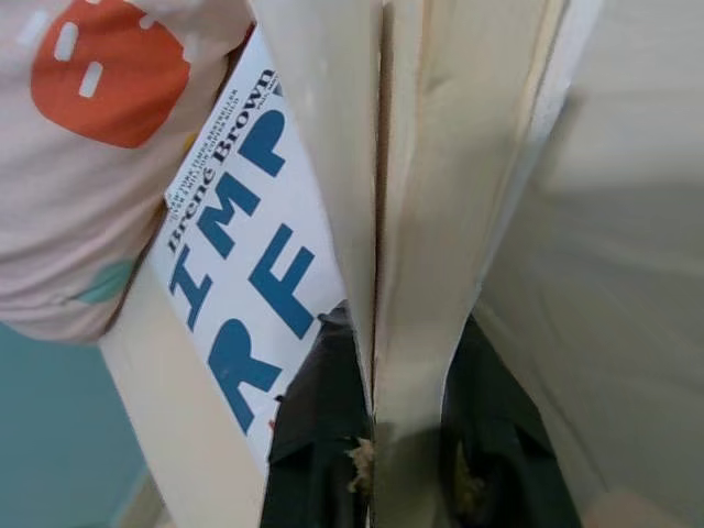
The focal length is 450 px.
Which is nearest the camera out of the cover @ x=248, y=252 and the spot at x=443, y=330?
A) the spot at x=443, y=330 B) the cover @ x=248, y=252

A

Please determine how far apart the spot at x=86, y=318 and the cover @ x=248, y=252 are.
A) 235mm B) 462mm

A

How far does the spot at x=53, y=273 lie from the point of view of this shot?
A) 172mm B) 286mm

B

Please tell me the depth of the spot at x=109, y=43 as seen from the camera.
A) 386mm B) 239mm

B

How far is the spot at x=90, y=295 from where the picture was taken?
A) 179mm B) 317mm C) 102mm

B

Could you estimate how far the spot at x=103, y=110 is from the camera?
A) 249mm B) 168mm

A

Determine whether the spot at x=374, y=222 is positioned at a distance of less than 30mm from the camera.
A) Yes B) No

B

For the log: distance between the spot at x=109, y=43 and the spot at x=374, y=222?
A) 250mm B) 431mm

A

